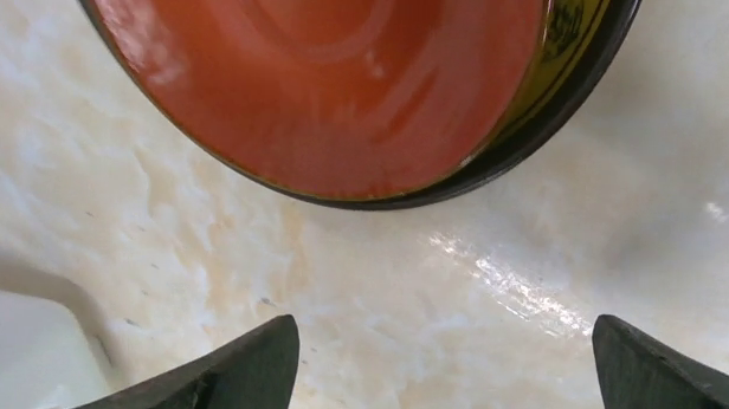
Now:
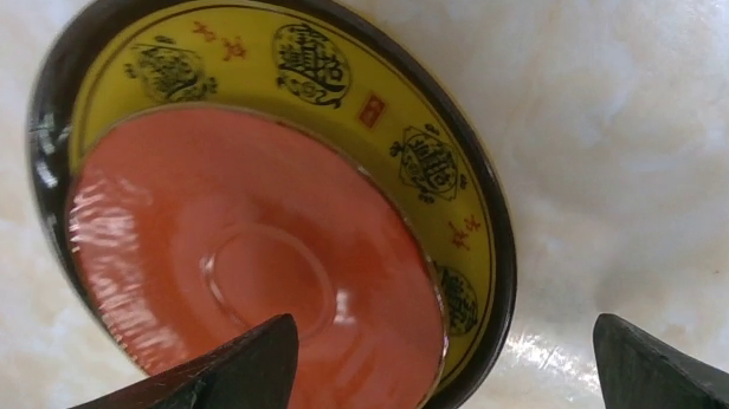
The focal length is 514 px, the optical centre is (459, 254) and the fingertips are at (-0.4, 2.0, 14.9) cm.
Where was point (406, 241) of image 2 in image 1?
out of view
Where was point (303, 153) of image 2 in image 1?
out of view
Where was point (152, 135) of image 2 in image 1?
out of view
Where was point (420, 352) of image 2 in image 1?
[497, 73]
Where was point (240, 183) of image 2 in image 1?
out of view
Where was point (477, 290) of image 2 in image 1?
out of view
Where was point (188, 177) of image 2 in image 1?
out of view
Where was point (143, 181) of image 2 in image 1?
out of view
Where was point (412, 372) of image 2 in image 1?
[478, 104]
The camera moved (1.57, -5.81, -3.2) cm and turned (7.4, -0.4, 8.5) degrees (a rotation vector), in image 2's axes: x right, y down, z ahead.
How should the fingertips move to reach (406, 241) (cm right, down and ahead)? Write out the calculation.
Match in image 1: out of view, so can't triangulate
Depth ≈ 13.8 cm
Right of the camera = (x - centre x) × depth / focal length = (406 - 459) × 13.8 / 514 = -1.4 cm
Down from the camera = (y - centre y) × depth / focal length = (241 - 254) × 13.8 / 514 = -0.3 cm
Offset = (right, down, depth) - fingertips = (-1.4, -0.3, 13.8) - (-0.4, 2.0, 14.9) = (-1.0, -2.3, -1.1) cm
Between the fingers? no
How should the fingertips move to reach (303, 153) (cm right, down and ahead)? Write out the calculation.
Match in image 1: out of view, so can't triangulate
Depth ≈ 13.4 cm
Right of the camera = (x - centre x) × depth / focal length = (303 - 459) × 13.4 / 514 = -4.1 cm
Down from the camera = (y - centre y) × depth / focal length = (153 - 254) × 13.4 / 514 = -2.6 cm
Offset = (right, down, depth) - fingertips = (-4.1, -2.6, 13.4) - (-0.4, 2.0, 14.9) = (-3.7, -4.6, -1.5) cm
Between the fingers? no
